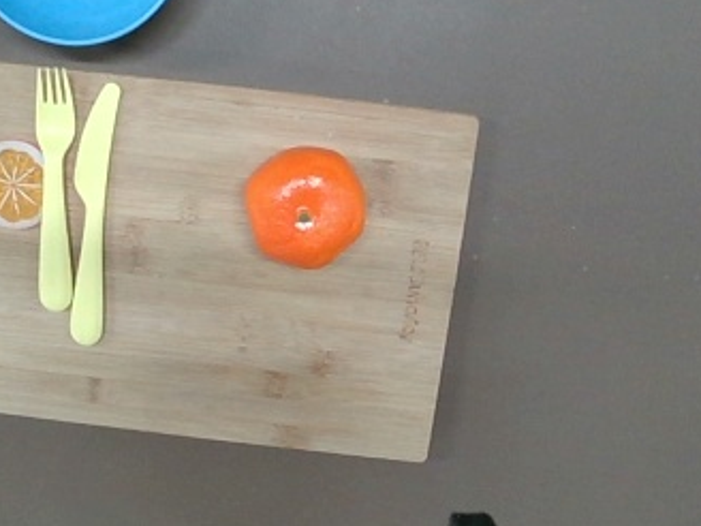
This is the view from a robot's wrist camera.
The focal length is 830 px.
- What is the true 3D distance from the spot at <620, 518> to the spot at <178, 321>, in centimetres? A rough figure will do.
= 34
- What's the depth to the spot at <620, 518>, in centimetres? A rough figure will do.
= 62
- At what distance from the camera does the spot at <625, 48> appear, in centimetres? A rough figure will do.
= 54
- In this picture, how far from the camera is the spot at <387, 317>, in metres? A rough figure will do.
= 0.56
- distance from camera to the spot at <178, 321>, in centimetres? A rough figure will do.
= 55
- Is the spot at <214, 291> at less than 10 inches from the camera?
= No.
